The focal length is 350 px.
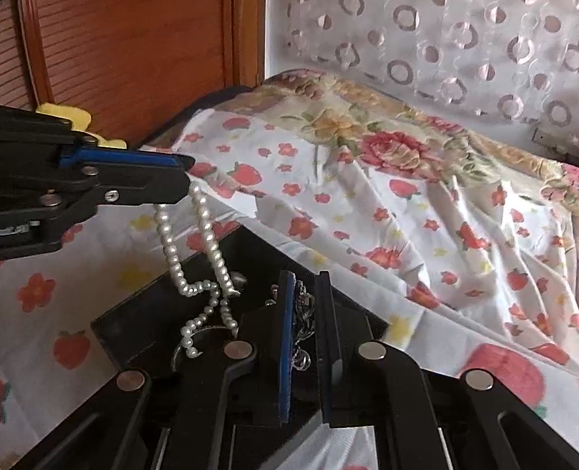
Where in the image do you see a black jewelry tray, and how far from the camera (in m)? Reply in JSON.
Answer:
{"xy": [138, 319], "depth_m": 0.209}

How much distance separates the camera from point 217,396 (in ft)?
0.22

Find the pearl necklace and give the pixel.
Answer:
[209,238]

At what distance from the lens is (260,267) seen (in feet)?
0.80

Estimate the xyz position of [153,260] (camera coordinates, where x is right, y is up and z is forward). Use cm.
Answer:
(-12.3, -2.5, 29.7)

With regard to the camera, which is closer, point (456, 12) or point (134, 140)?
point (134, 140)

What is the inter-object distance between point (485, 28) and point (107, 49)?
1.70m

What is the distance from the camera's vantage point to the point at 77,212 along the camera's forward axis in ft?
0.35

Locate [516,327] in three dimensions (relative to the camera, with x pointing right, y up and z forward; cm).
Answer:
(35.4, -15.7, 44.7)

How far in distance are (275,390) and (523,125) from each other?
202.7cm

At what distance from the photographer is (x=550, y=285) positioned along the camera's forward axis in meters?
0.56

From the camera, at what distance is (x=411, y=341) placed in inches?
9.55

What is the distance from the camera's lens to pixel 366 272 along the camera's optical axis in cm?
50.9

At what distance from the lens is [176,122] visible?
39.89 inches

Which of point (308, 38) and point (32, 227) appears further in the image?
point (308, 38)

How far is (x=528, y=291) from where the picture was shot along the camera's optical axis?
1.855 feet

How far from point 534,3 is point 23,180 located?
1.95 m

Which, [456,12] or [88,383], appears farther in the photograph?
[456,12]

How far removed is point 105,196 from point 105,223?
237 mm
